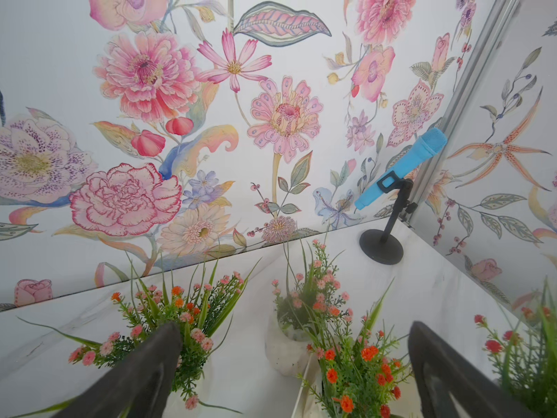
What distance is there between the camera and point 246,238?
0.55 metres

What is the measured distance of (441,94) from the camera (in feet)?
1.82

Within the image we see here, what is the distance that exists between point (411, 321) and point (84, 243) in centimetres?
60.6

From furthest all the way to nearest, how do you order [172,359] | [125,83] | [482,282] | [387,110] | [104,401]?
[482,282] → [387,110] → [125,83] → [172,359] → [104,401]

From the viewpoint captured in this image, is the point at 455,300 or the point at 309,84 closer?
the point at 309,84

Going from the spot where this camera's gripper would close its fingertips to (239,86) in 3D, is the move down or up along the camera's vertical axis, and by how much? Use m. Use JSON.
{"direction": "up", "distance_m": 0.231}

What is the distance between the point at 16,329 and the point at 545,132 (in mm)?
1009

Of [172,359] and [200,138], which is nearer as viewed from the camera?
[172,359]

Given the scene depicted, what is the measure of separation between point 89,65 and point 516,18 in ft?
2.64

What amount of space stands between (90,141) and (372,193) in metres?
0.52

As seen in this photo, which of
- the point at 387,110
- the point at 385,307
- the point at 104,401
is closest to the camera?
the point at 104,401

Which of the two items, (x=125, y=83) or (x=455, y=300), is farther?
(x=455, y=300)

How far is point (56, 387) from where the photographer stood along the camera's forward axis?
0.33m

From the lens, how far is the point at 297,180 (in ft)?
1.70

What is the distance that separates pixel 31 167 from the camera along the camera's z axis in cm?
33.6

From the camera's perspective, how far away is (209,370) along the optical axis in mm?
361

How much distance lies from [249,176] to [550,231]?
64.4cm

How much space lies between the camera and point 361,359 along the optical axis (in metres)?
0.21

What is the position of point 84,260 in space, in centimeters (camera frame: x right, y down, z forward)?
(-33.4, 8.3, 43.1)

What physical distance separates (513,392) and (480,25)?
66.9 cm

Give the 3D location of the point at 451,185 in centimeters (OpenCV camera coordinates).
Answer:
(49.4, -6.4, 63.4)

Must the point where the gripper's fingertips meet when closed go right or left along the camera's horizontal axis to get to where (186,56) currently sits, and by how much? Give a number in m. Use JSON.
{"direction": "left", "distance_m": 0.133}

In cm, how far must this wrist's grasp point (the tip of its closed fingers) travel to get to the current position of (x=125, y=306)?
24.0

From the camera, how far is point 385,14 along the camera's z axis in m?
0.40

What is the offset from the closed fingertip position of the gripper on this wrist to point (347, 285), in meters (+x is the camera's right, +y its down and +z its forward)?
(0.145, 0.107, 0.406)

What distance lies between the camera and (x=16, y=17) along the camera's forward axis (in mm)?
262

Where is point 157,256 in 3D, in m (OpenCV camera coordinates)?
(-0.237, 0.087, 0.484)
